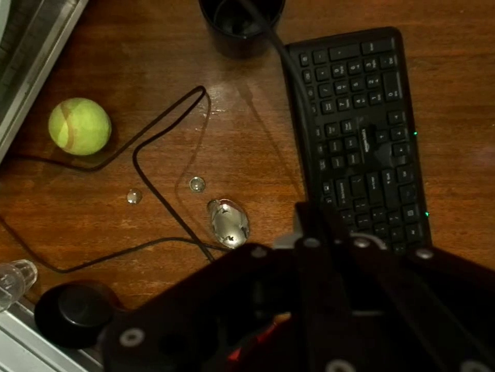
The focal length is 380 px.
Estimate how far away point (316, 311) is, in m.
0.088
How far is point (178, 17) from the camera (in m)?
0.443
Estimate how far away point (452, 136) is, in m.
0.460
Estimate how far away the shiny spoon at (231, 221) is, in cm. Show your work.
Real span ≈ 4.5 cm
Edges: (211, 227), (247, 217)
Span in the image = √((247 − 211)² + (227 − 217)²) = 37 px
Distance = focal length × real span / span in the image = 380 × 4.5 / 37 = 46.2 cm
